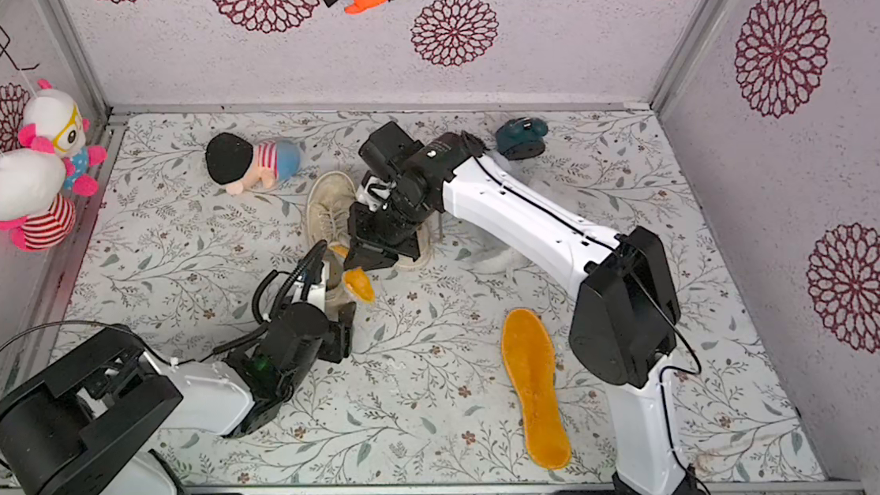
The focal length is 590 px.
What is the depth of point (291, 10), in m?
1.106
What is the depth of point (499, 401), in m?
0.860
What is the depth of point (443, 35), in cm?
115.7
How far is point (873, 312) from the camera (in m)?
0.773
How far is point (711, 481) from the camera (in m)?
0.798
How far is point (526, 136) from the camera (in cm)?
110.1
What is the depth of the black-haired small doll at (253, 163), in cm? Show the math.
Edge pixels: (205, 163), (301, 163)
Real size ≈ 17.3 cm
Apparent size = 301 - 205 = 96 px
Distance = focal length * real size / apparent size = 590 * 17.3 / 96 = 106.3 cm
